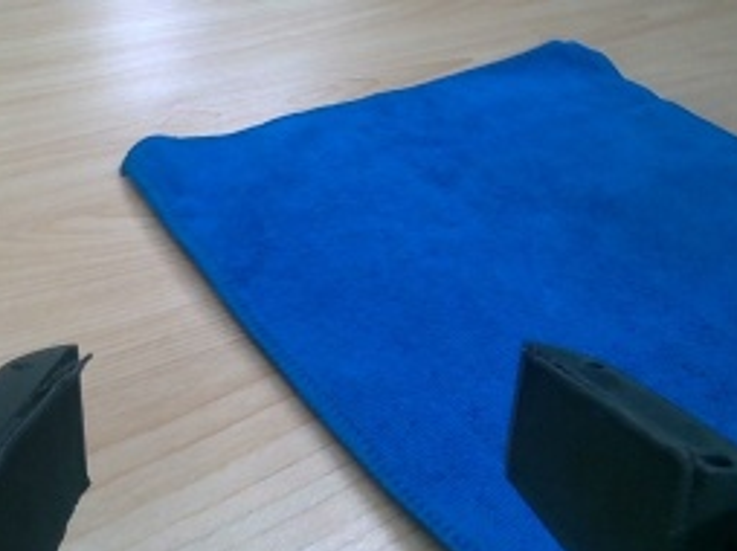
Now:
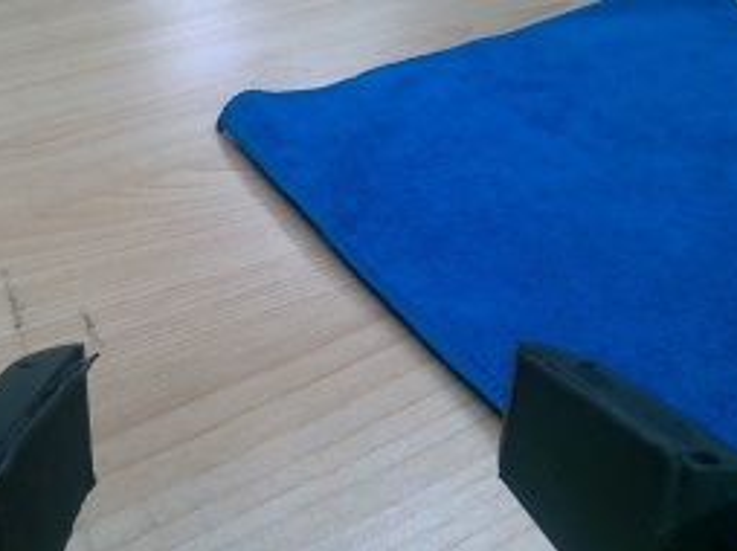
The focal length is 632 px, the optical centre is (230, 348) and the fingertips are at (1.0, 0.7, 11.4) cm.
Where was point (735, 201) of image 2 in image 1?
[603, 263]
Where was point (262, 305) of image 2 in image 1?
[150, 361]
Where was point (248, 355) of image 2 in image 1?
[131, 413]
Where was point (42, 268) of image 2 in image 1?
out of view
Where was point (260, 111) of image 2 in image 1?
[163, 157]
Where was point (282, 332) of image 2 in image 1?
[168, 389]
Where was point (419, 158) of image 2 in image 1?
[316, 210]
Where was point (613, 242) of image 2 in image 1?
[492, 301]
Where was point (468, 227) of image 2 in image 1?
[358, 283]
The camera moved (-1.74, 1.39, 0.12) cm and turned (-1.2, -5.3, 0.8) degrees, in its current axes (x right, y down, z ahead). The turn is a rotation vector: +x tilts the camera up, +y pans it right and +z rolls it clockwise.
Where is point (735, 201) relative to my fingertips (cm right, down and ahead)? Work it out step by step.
In image 1: (603, 263)
Lens distortion: small
Without the rotation = (603, 263) rotated by (1.2, 5.3, -0.8) degrees = (687, 238)
Disparity in x = 687 - 735 = -48 px
Pixels from centre = 687 - 230 = 457 px
Depth = (focal length * move right - pixels from centre * move ahead) / disparity = (632 * (-1.74) - 457 * 0.12) / (-48) = (-1099.68 - 54.84) / (-48) = -1154.52 / (-48) = 24.1 cm
Right of the camera ~ 19.5 cm
Down from the camera ~ -5.6 cm
Offset = (right, down, depth) - fingertips = (19.5, -5.6, 24.1) - (1.0, 0.7, 11.4) = (18.5, -6.3, 12.7) cm
Would the fingertips close on that exact spot? no
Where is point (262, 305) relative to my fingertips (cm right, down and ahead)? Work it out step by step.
In image 1: (150, 361)
Lens distortion: small
Without the rotation = (150, 361) rotated by (1.2, 5.3, -0.8) degrees = (209, 348)
Disparity in x = 209 - 262 = -53 px
Pixels from centre = 209 - 230 = -21 px
Depth = (focal length * move right - pixels from centre * move ahead) / disparity = (632 * (-1.74) - (-21) * 0.12) / (-53) = (-1099.68 - (-2.52)) / (-53) = -1097.16 / (-53) = 20.7 cm
Right of the camera = (x - centre x) * depth / focal length = (262 - 230) * 20.7 / 632 = 1.0 cm
Down from the camera = (y - centre y) * depth / focal length = (305 - 348) * 20.7 / 632 = -1.4 cm
Offset = (right, down, depth) - fingertips = (1.0, -1.4, 20.7) - (1.0, 0.7, 11.4) = (0.0, -2.1, 9.3) cm
Would the fingertips close on that exact spot? no
